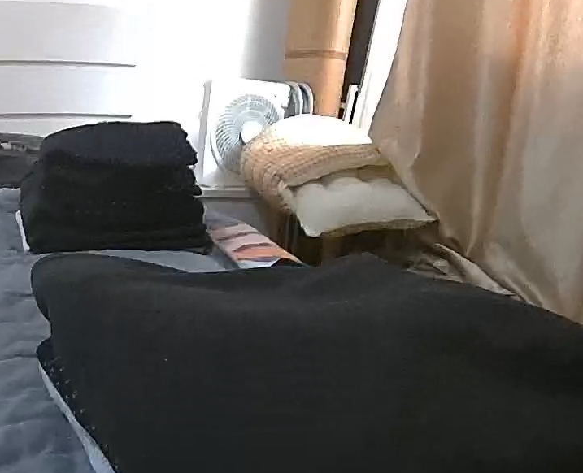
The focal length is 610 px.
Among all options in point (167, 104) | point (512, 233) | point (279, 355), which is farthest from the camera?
point (167, 104)

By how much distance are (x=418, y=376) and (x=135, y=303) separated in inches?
5.73

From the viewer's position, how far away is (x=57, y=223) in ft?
2.589

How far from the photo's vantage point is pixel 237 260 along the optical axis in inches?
32.25

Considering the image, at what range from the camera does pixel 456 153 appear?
1.407 meters

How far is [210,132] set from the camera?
66.61 inches

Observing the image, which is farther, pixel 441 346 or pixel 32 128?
pixel 32 128

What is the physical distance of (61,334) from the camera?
306mm

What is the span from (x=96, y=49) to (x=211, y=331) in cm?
174.0

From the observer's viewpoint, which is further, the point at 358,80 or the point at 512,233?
the point at 358,80

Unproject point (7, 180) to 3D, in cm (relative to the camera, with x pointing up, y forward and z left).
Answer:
(14.4, 123.3, 62.1)

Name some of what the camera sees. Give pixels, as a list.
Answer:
- lifted black garment [337, 401]

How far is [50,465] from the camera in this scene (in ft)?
1.055

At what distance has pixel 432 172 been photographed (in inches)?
56.21

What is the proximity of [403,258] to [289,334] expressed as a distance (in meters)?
1.201

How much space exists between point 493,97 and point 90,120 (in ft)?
3.902

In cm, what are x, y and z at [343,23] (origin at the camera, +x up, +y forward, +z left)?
(68.2, 184.5, -15.0)

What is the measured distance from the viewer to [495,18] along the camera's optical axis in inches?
51.10
